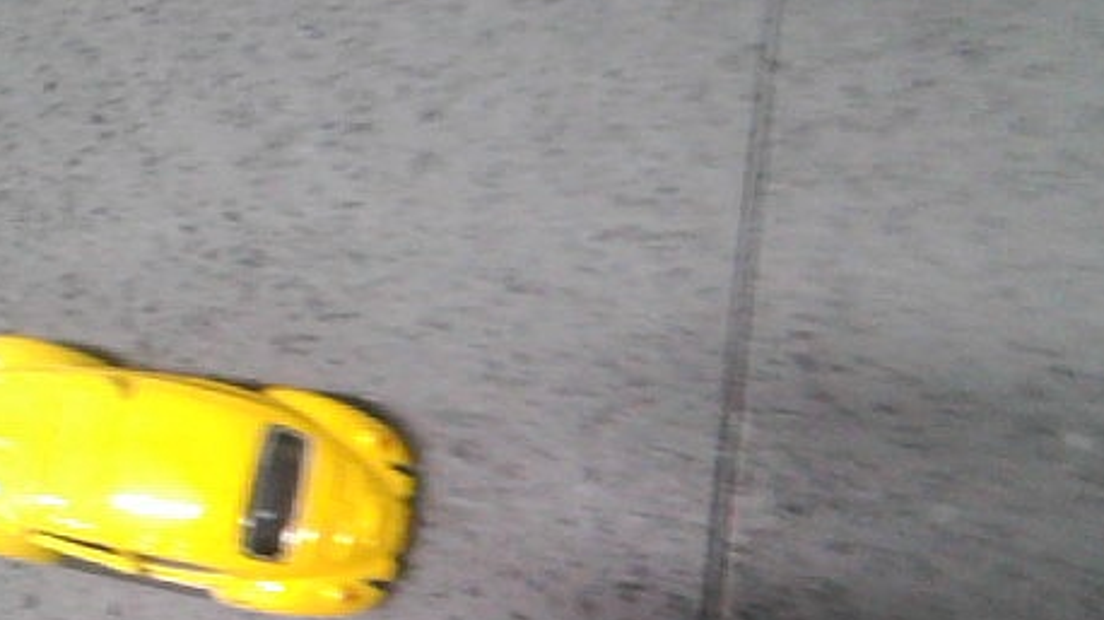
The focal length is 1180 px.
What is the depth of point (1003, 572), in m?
0.238
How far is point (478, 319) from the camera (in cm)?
26.8
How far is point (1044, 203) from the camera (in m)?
0.254
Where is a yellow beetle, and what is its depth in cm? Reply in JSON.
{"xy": [263, 500], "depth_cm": 23.3}
